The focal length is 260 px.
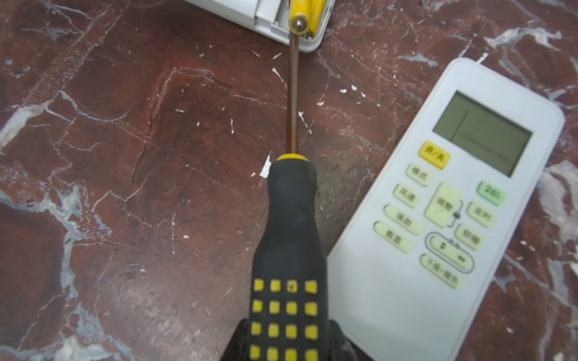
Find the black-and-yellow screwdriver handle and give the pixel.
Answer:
(291,271)

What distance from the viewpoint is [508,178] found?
0.110 meters

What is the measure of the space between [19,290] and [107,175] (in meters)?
0.061

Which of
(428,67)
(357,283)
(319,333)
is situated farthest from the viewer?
(428,67)

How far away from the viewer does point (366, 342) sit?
0.094m

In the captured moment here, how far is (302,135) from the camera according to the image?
134 millimetres

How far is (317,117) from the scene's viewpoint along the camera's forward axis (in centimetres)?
13.7

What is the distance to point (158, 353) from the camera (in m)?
0.107

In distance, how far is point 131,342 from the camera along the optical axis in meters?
0.108

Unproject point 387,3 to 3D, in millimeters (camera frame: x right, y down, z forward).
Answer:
(59, -100, 158)

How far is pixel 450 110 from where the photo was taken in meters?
0.120

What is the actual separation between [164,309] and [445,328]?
0.114 metres

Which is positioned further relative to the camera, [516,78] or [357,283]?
[516,78]

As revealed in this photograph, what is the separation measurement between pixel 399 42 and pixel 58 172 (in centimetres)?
19.6

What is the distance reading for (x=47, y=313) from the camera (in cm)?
11.2

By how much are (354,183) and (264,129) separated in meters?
0.053

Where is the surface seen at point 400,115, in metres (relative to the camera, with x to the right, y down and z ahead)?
(0.059, -0.032, 0.138)
